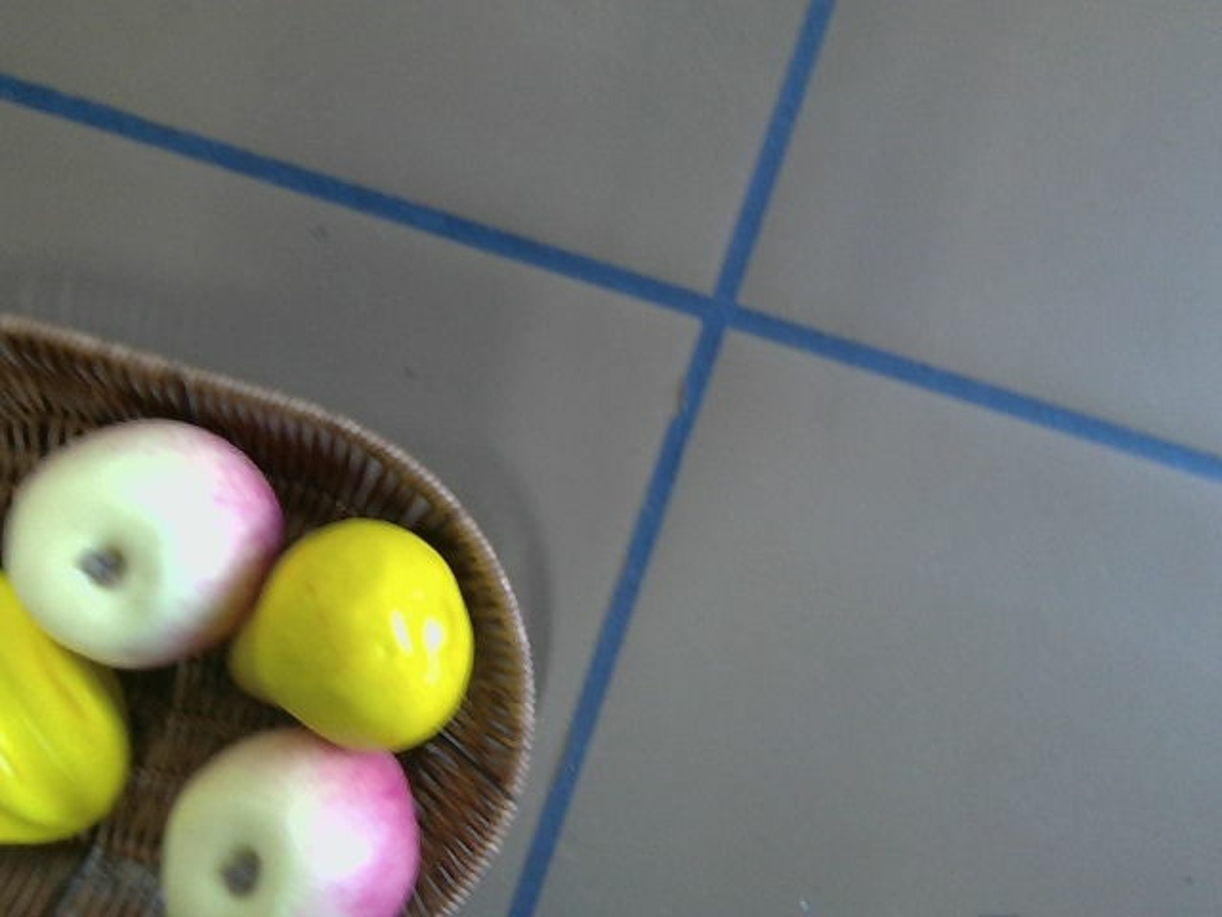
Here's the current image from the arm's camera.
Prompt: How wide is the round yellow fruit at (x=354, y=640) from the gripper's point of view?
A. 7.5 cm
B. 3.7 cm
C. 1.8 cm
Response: A

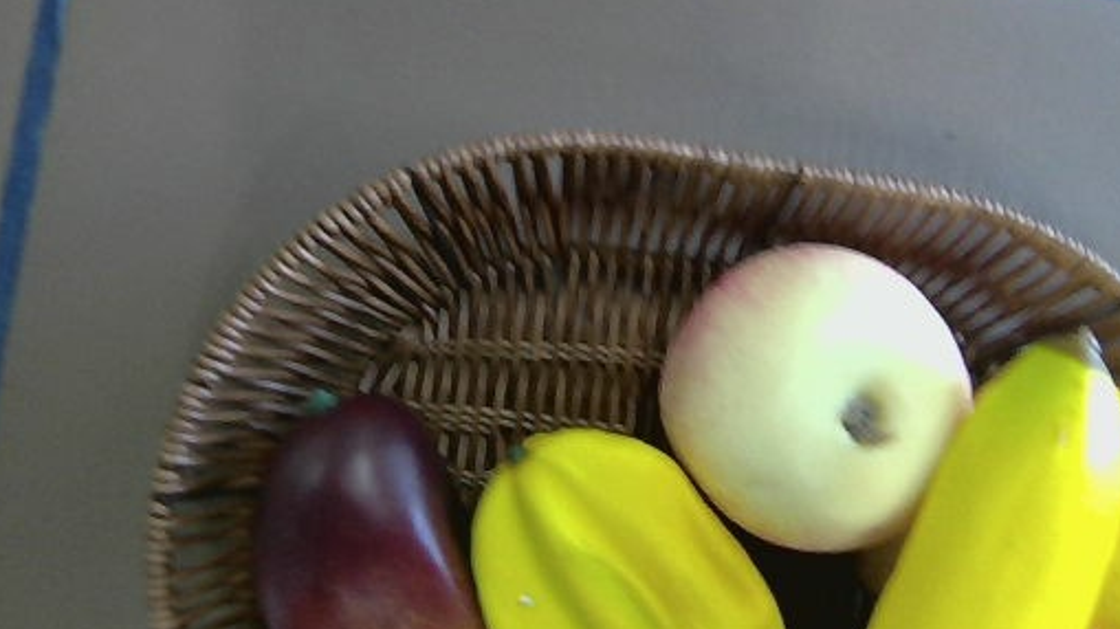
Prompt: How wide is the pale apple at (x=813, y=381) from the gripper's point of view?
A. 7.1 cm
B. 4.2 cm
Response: A

